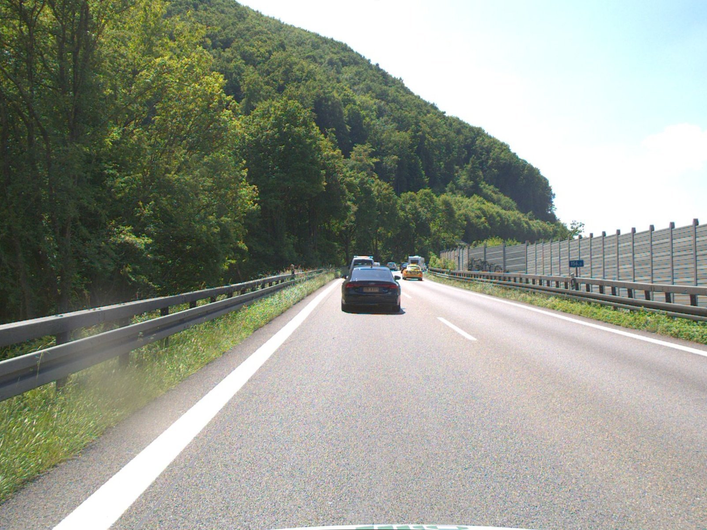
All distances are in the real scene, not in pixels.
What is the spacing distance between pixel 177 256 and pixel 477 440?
22190mm

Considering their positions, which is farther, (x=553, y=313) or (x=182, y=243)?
(x=182, y=243)

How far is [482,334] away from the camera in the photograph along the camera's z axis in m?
16.1

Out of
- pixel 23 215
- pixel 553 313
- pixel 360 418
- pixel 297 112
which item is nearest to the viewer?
pixel 360 418

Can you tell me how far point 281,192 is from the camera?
234ft

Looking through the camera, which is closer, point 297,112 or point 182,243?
point 182,243

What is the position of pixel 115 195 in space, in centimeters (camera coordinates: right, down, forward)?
(-741, -207, 2249)

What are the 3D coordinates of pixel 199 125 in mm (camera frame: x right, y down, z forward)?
(-6041, -5224, 28166)

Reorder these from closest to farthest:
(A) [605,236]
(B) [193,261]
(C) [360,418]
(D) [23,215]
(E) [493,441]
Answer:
(E) [493,441]
(C) [360,418]
(D) [23,215]
(B) [193,261]
(A) [605,236]

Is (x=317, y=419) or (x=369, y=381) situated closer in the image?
(x=317, y=419)

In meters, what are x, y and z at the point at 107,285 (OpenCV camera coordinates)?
(-7.84, 0.62, 23.00)

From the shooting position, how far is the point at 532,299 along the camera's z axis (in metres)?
29.5

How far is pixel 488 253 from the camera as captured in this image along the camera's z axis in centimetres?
6054

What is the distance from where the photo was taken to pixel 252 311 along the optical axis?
16.4 metres

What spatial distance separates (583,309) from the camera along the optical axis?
2287 cm

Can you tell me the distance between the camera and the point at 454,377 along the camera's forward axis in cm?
981

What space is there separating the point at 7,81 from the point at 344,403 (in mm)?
13019

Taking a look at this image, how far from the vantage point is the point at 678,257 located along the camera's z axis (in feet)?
91.9

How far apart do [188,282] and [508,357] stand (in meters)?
18.1

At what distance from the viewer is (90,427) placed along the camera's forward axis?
6.11 m

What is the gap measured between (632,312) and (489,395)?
13477 millimetres

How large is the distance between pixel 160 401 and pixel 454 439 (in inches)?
136

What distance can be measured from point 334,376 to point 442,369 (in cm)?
176
